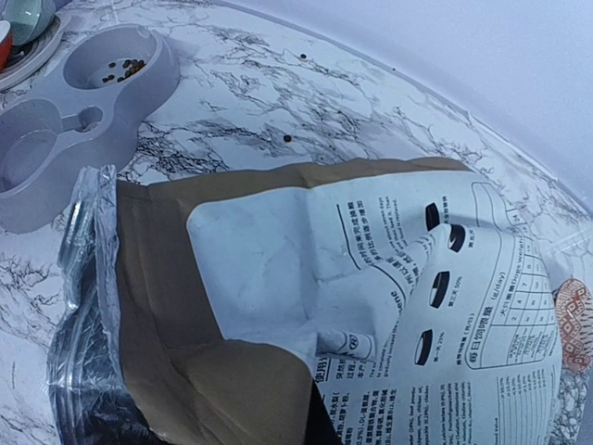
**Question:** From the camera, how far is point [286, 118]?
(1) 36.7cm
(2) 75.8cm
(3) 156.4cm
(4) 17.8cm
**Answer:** (1)

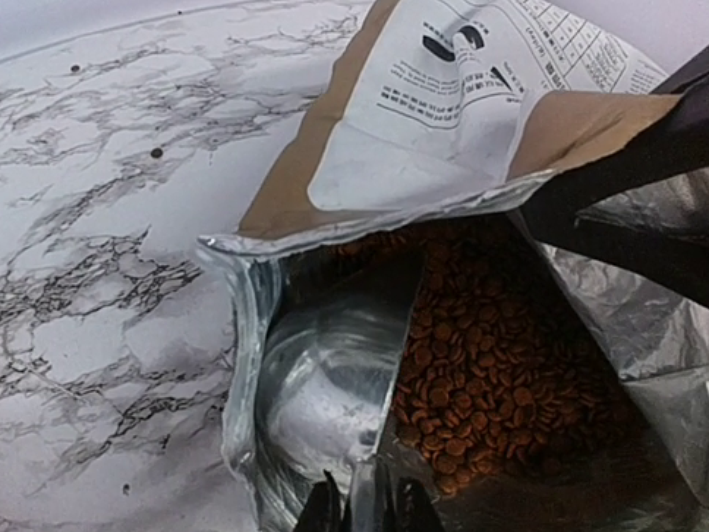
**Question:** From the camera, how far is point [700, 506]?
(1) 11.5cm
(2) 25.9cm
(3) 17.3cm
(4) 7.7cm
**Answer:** (1)

